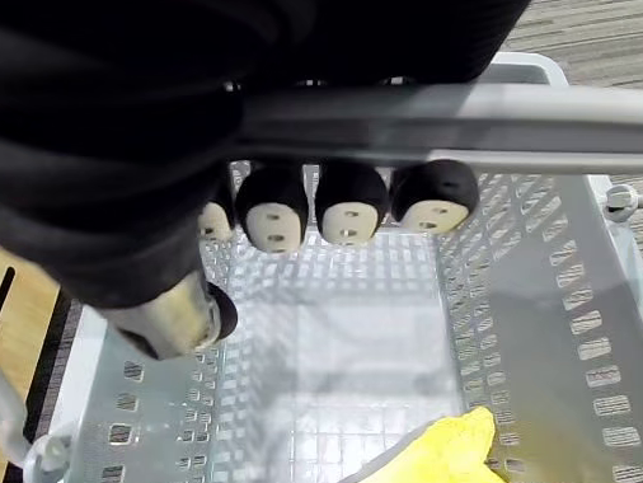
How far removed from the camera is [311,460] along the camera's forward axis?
319 millimetres

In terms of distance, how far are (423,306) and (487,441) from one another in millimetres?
137

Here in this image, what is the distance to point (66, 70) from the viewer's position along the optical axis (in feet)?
0.135

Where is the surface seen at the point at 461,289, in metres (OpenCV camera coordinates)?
(0.117, 0.041, 0.339)

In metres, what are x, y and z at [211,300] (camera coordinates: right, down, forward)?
(-0.028, 0.015, 0.095)

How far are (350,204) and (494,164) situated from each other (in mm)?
32

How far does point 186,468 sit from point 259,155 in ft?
0.885

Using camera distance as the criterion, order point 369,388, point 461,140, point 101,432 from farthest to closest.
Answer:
point 369,388
point 101,432
point 461,140

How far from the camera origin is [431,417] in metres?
0.337

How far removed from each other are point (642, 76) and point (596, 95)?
1.002m

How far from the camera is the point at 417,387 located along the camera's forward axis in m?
0.350

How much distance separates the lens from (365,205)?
3.34 inches

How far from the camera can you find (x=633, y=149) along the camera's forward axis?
86mm

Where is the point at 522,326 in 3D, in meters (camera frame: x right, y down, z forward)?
(0.128, 0.055, 0.262)

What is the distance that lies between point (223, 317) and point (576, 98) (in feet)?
0.309

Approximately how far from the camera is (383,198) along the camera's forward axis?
0.087m

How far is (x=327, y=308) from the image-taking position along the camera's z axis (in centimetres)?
38.6

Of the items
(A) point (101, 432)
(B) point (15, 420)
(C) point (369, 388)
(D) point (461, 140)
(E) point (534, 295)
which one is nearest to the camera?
(D) point (461, 140)

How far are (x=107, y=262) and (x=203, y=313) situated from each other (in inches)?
1.33

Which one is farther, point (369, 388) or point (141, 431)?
point (369, 388)

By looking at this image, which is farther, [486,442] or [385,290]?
[385,290]

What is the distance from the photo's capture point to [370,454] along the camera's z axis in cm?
32.3

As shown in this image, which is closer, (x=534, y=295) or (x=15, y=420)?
(x=15, y=420)
